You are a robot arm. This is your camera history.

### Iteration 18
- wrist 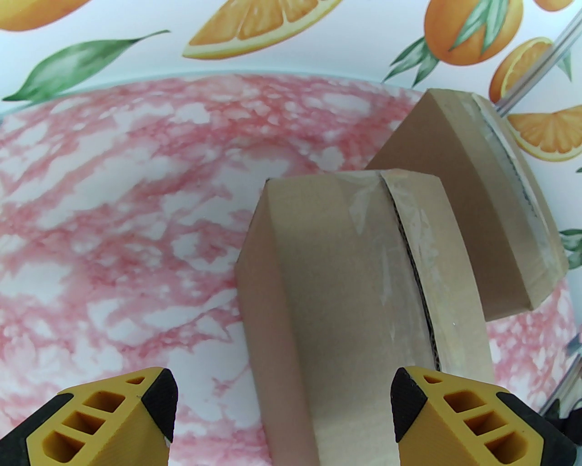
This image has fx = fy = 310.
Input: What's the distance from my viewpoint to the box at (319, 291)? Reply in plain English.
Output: From where the picture was taken, the box at (319, 291) is about 14.6 cm away.
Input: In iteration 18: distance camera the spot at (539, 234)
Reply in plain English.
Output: From the look of it, the spot at (539, 234) is 22.1 cm from the camera.

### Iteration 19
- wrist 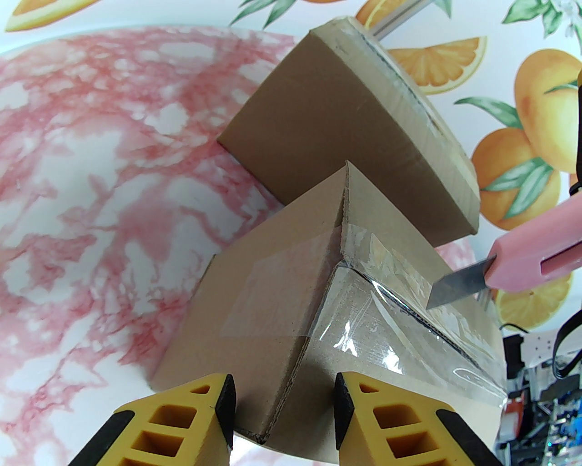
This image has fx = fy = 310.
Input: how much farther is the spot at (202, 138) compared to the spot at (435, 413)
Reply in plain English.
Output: The camera's distance to the spot at (202, 138) is greater than its distance to the spot at (435, 413) by 24.4 cm.
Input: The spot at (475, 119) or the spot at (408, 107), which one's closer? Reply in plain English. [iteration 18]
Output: Comparing the spot at (408, 107) and the spot at (475, 119), the smaller distance from the camera belongs to the spot at (475, 119).
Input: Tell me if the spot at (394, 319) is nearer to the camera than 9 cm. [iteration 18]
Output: no

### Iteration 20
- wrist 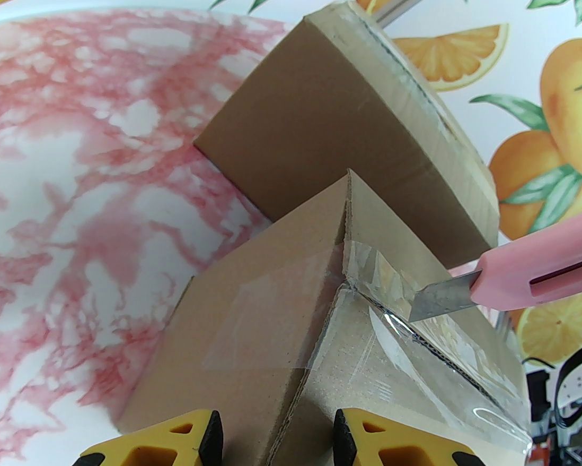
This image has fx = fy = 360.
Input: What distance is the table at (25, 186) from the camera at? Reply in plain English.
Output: The z-distance from the camera to the table at (25, 186) is 20.0 cm.
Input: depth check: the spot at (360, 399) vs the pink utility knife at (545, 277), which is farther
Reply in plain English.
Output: Of the spot at (360, 399) and the pink utility knife at (545, 277), the camera is farther from the spot at (360, 399).
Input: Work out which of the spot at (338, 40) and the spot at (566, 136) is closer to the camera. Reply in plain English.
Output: Between the spot at (566, 136) and the spot at (338, 40), the nearer to the camera turns out to be the spot at (338, 40).
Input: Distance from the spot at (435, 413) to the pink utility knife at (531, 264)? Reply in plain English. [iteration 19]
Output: The segment joining the pink utility knife at (531, 264) and the spot at (435, 413) has a length of 4.3 cm.
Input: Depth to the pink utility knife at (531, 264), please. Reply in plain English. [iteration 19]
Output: The depth of the pink utility knife at (531, 264) is 5.3 cm.

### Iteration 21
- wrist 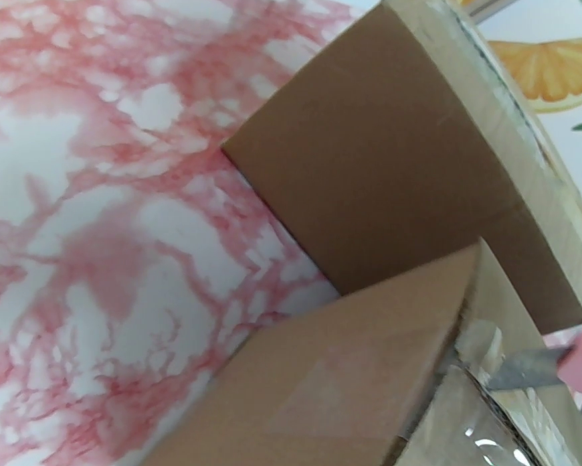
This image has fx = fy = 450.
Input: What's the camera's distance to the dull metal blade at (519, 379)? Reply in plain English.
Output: Measured from the camera, the dull metal blade at (519, 379) is 11.3 cm away.
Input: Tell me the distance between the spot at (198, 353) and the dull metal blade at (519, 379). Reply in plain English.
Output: The real-world distance between the spot at (198, 353) and the dull metal blade at (519, 379) is approximately 18.5 cm.
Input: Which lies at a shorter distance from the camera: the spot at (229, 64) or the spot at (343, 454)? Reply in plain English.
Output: In the comparison between the spot at (229, 64) and the spot at (343, 454), the closer to the camera is the spot at (343, 454).
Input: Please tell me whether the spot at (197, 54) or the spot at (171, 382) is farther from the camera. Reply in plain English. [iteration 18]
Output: Given the spot at (197, 54) and the spot at (171, 382), the farther one from the lens is the spot at (197, 54).

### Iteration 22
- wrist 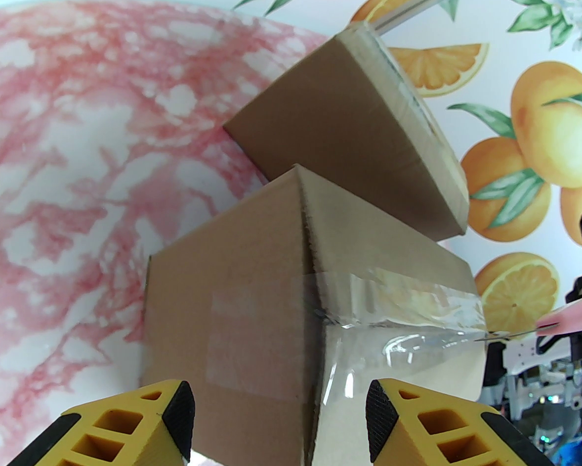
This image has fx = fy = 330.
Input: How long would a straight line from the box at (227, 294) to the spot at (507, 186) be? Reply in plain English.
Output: distance from the box at (227, 294) to the spot at (507, 186) is roughly 79.5 cm
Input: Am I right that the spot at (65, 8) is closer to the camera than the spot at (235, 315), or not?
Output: no
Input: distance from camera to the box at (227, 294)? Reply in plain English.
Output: The box at (227, 294) sits 15.1 cm from the camera.

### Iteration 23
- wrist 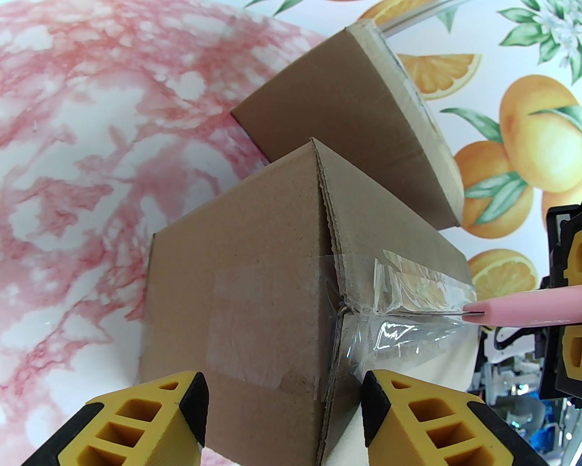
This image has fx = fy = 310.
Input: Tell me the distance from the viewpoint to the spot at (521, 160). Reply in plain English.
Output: The spot at (521, 160) appears at a camera distance of 58.1 cm.
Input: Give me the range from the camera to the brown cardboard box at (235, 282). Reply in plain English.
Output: In this image, the depth of the brown cardboard box at (235, 282) is roughly 12.9 cm.
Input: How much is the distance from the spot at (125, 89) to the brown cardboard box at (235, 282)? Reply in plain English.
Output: Straight-line distance, the spot at (125, 89) to the brown cardboard box at (235, 282): 22.3 cm.
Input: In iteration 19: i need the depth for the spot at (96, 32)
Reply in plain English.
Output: The depth at the spot at (96, 32) is 25.7 cm.
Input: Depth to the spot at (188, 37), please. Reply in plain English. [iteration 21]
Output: Seen from the camera, the spot at (188, 37) lies at a depth of 34.4 cm.
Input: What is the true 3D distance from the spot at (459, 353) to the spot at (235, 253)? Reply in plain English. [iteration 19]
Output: As the crow flies, the spot at (459, 353) to the spot at (235, 253) is 16.7 cm.
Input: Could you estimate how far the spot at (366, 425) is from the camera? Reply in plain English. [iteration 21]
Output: The spot at (366, 425) appears at a camera distance of 11.0 cm.
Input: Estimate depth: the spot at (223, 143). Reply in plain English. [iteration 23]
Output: The depth at the spot at (223, 143) is 30.4 cm.
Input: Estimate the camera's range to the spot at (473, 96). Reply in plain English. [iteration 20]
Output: The z-distance from the camera to the spot at (473, 96) is 65.6 cm.
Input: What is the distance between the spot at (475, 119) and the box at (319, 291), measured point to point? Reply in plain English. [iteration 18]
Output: A straight line from the spot at (475, 119) to the box at (319, 291) would be 25.2 cm long.
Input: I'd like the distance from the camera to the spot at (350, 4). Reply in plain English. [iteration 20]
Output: The spot at (350, 4) has a depth from the camera of 24.4 cm.
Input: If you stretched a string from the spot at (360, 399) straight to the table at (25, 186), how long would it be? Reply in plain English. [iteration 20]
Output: The direct distance between the spot at (360, 399) and the table at (25, 186) works out to 24.8 cm.
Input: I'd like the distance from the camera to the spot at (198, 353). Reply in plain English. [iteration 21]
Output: The spot at (198, 353) is at a depth of 25.2 cm.
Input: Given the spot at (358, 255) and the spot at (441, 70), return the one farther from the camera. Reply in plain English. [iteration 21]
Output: Out of the spot at (358, 255) and the spot at (441, 70), the one further from the camera is the spot at (358, 255).
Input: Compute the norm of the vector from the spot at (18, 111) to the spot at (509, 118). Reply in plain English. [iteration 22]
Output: Going straight from the spot at (18, 111) to the spot at (509, 118) covers 88.9 cm.
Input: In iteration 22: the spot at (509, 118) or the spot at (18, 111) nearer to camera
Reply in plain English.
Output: Of the spot at (509, 118) and the spot at (18, 111), the camera is closer to the spot at (18, 111).
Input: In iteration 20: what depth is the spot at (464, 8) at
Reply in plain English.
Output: The spot at (464, 8) appears at a camera distance of 58.0 cm.
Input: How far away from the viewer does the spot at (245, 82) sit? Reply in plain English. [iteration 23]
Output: The camera sees the spot at (245, 82) at a depth of 35.4 cm.
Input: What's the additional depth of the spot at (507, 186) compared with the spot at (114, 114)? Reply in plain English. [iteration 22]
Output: Measured from the camera, the spot at (507, 186) sits behind the spot at (114, 114) by 43.5 cm.
